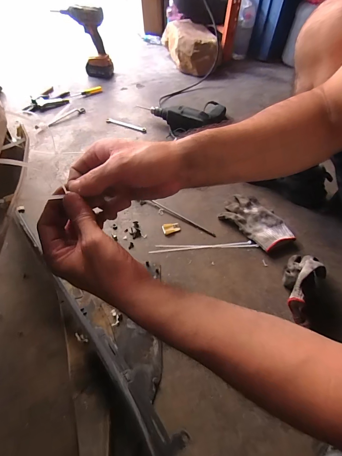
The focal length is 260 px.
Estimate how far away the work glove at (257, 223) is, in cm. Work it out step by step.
Edges: (232, 197), (294, 240)
True size across the line of sight ≈ 18.8 cm
Apparent size = √((294 - 232)² + (240 - 197)²) = 75 px
Depth = focal length × true size / apparent size = 260 × 18.8 / 75 = 65.2 cm
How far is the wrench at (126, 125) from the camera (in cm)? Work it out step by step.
Edges: (106, 119), (146, 131)
True size across the line of sight ≈ 14.6 cm
Apparent size = √((146 - 106)² + (131 - 119)²) = 42 px
Depth = focal length × true size / apparent size = 260 × 14.6 / 42 = 90.4 cm
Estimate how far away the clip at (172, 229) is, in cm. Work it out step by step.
Edges: (162, 231), (179, 225)
True size across the line of sight ≈ 4.4 cm
Apparent size = √((179 - 162)² + (231 - 225)²) = 18 px
Depth = focal length × true size / apparent size = 260 × 4.4 / 18 = 63.6 cm
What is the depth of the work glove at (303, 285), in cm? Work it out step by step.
Edges: (316, 258), (294, 321)
True size across the line of sight ≈ 13.5 cm
Apparent size = √((316 - 294)² + (321 - 258)²) = 67 px
Depth = focal length × true size / apparent size = 260 × 13.5 / 67 = 52.4 cm
